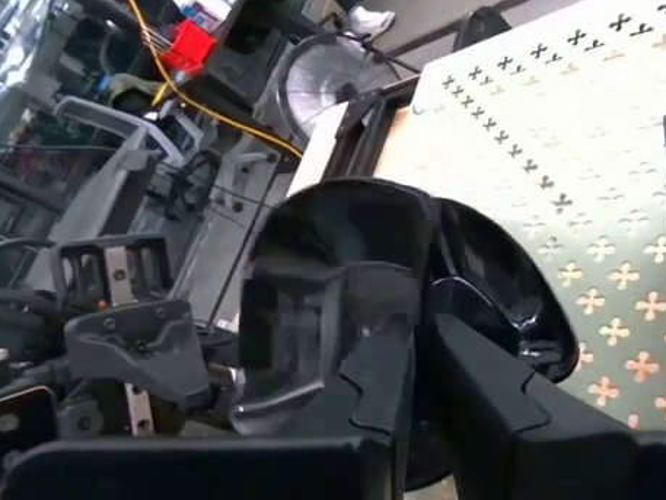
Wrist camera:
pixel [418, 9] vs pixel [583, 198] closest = Pixel [583, 198]
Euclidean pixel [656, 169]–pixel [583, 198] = 2 cm
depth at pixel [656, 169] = 13 cm
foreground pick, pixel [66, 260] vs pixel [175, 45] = Pixel [66, 260]
